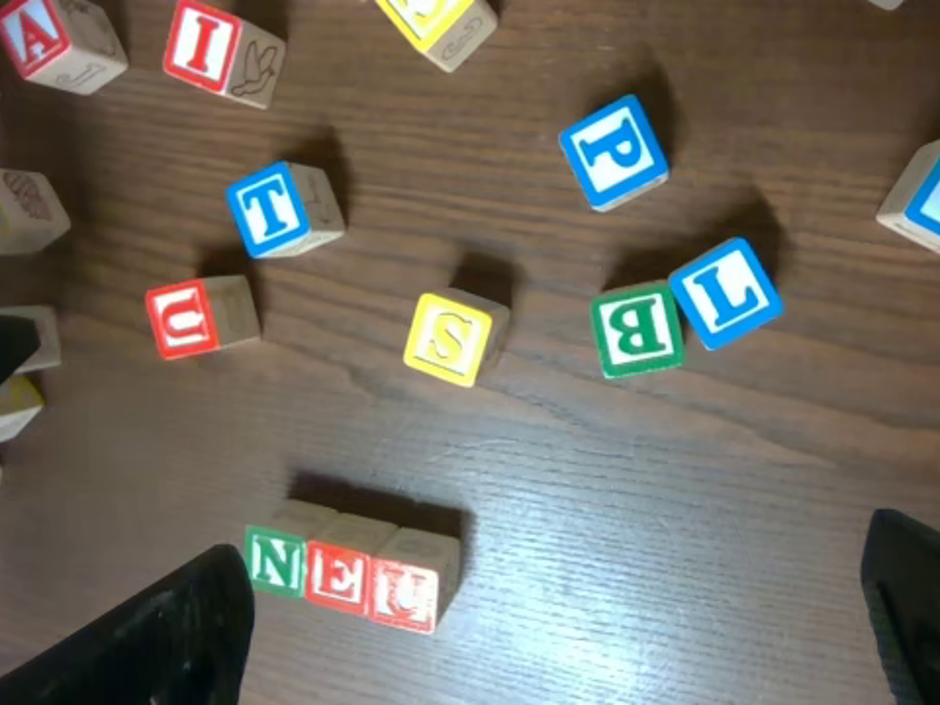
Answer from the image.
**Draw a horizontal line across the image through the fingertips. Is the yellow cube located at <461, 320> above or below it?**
Above.

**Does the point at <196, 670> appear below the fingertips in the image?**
Yes.

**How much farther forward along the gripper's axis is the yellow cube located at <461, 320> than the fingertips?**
Approximately 153 mm.

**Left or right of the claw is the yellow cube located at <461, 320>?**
Left.

